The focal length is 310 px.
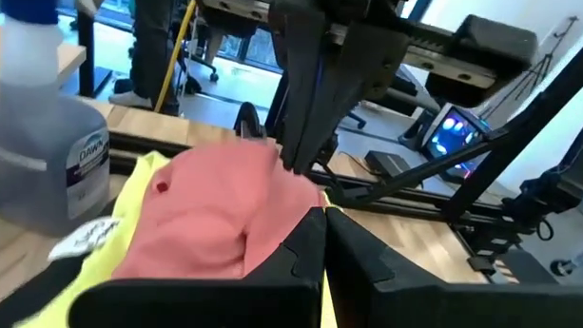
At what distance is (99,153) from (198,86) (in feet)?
6.893

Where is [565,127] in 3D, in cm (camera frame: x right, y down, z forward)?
(230.5, -30.4, 253.1)

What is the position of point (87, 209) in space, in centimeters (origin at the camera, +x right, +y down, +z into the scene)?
(-23.1, 5.2, 34.9)

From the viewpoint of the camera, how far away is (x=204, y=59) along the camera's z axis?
2.512 metres

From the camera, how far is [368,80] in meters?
0.162

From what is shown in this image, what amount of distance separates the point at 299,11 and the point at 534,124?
0.535 m

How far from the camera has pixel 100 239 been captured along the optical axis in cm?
19.6

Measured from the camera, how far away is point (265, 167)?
0.188 m

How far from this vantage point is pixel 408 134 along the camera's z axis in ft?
9.867

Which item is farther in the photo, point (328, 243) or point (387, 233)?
point (387, 233)

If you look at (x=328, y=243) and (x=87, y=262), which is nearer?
(x=328, y=243)

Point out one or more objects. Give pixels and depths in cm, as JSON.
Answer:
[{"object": "spray bottle", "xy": [37, 119], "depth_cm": 27.4}]

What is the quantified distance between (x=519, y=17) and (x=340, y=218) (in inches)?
140.67

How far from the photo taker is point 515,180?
283.5cm

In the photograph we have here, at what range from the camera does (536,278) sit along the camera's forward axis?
187.4 cm

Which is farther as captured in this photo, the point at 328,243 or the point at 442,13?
the point at 442,13

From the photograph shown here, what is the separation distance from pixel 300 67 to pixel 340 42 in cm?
3.0

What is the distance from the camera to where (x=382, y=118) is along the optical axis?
3305 millimetres
